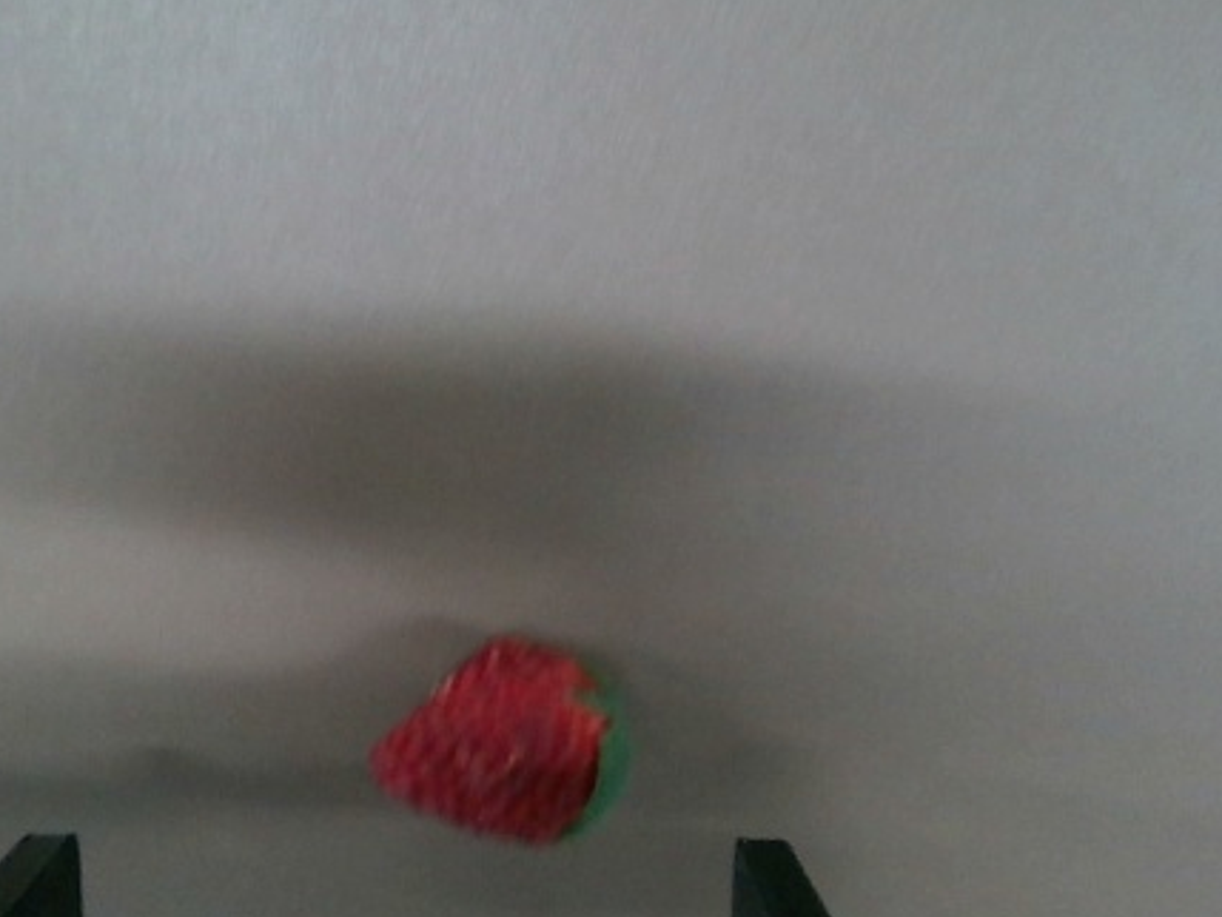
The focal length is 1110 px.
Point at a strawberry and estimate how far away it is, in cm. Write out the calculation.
Pixel: (511, 753)
Edge pixels: (441, 684), (584, 827)
Apparent span = sqrt((584 - 441)^2 + (827 - 684)^2) = 202 px
Actual span ≈ 3.2 cm
Distance = focal length * actual span / apparent span = 1110 * 3.2 / 202 = 17.6 cm
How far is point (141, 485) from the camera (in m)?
0.17
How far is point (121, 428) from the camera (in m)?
0.17
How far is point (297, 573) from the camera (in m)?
0.18
